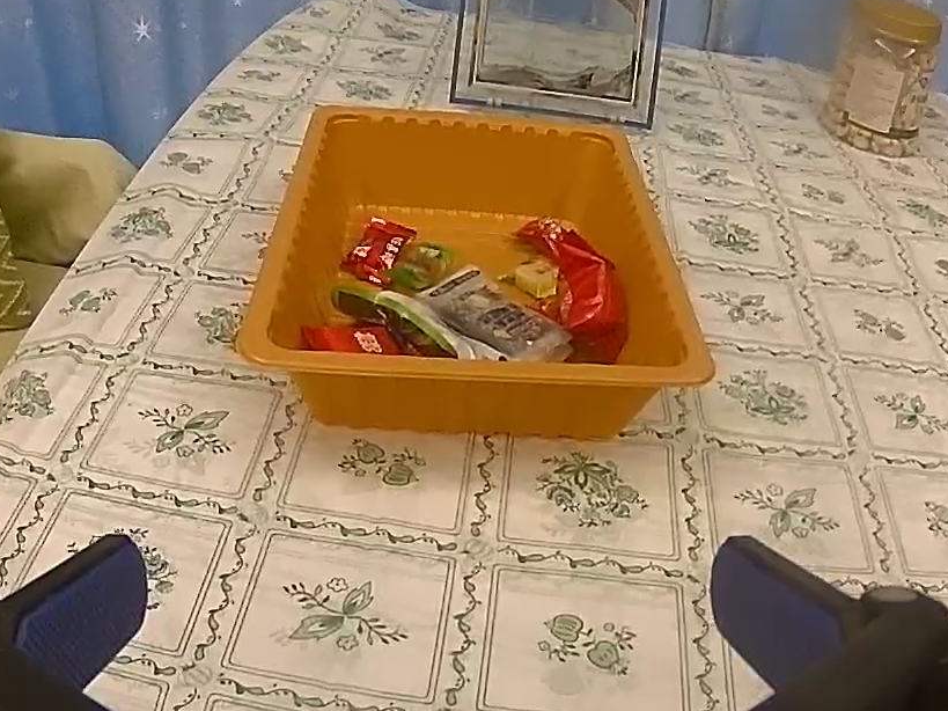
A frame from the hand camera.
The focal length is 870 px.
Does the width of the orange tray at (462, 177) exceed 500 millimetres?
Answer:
No.
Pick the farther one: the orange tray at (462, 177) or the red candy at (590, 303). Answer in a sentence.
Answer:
Between the orange tray at (462, 177) and the red candy at (590, 303), the greater distance from the camera belongs to the orange tray.
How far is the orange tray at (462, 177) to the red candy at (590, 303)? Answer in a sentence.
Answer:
As the crow flies, the orange tray at (462, 177) to the red candy at (590, 303) is 17.6 centimetres.
